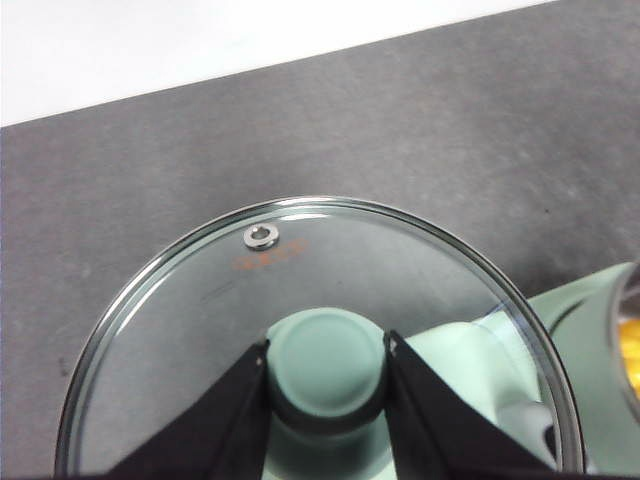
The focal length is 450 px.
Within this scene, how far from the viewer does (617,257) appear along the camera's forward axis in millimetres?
433

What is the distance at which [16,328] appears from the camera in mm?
371

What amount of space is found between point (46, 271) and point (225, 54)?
28.6 centimetres

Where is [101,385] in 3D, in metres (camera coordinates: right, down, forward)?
(-0.070, 0.045, 0.142)

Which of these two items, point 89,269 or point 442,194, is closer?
point 89,269

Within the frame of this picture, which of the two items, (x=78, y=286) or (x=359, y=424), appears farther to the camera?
(x=78, y=286)

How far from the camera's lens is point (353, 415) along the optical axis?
0.098 meters

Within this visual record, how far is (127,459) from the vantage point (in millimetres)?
71

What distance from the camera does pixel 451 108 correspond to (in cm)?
52.0

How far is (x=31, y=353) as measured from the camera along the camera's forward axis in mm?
362

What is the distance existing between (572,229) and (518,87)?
19.6cm

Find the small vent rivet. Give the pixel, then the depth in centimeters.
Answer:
[261,237], 16.5 centimeters

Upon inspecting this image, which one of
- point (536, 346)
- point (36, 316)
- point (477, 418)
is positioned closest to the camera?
point (477, 418)

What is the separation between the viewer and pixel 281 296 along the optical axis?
156 mm

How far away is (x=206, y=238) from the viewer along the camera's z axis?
0.539 ft

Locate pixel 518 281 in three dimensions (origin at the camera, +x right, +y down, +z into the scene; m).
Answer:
(0.174, 0.037, 0.416)

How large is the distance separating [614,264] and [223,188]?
38.1 centimetres

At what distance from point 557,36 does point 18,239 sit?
25.99 inches
